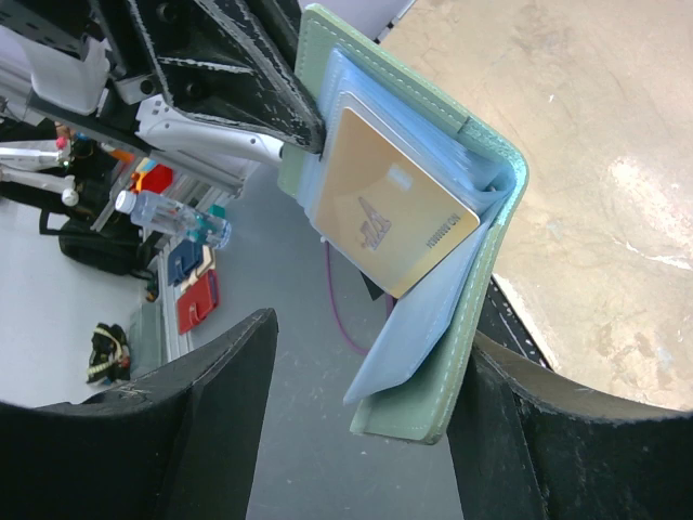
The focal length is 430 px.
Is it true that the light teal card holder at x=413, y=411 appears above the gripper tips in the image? no
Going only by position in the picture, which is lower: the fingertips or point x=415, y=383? point x=415, y=383
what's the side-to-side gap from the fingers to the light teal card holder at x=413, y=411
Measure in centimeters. 1.5 right
